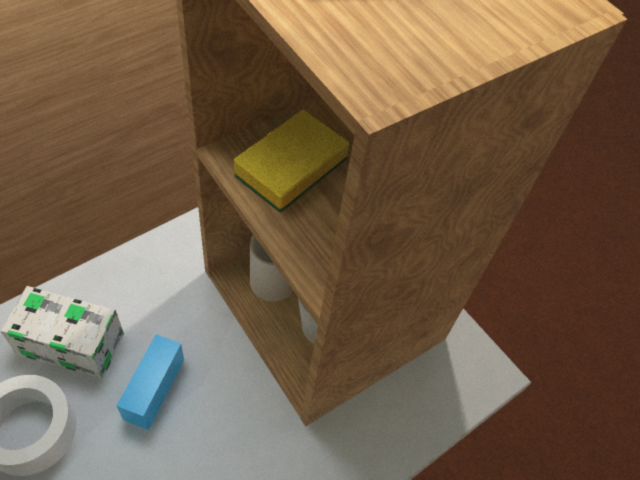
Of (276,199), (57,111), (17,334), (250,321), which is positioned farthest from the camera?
(57,111)

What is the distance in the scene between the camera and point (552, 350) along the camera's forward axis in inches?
67.26

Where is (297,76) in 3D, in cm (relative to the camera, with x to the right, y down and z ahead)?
(-2.6, -18.6, 75.2)

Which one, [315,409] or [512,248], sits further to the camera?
[512,248]

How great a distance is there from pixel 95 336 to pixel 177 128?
0.698 m

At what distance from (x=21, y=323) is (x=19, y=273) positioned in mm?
684

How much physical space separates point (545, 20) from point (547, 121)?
0.097 metres

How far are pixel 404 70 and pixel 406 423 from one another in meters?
0.570

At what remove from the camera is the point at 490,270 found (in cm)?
183.0

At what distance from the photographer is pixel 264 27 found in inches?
18.46

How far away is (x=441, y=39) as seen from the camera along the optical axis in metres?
0.466

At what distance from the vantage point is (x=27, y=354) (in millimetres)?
876

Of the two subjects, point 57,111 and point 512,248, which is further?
point 512,248

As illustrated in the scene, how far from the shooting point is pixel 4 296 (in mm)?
1483

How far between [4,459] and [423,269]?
1.742 feet

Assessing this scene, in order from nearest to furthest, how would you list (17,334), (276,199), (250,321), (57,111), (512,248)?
(276,199), (17,334), (250,321), (57,111), (512,248)

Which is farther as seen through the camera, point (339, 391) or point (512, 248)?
point (512, 248)

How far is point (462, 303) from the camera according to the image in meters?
0.858

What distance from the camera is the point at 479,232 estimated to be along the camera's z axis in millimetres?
678

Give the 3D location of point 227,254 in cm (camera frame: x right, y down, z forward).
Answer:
(-13.4, 2.1, 96.0)

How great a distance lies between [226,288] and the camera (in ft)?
3.145

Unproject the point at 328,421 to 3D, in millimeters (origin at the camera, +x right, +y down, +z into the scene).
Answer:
(11, 240, 875)

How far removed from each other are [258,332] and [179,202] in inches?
30.90
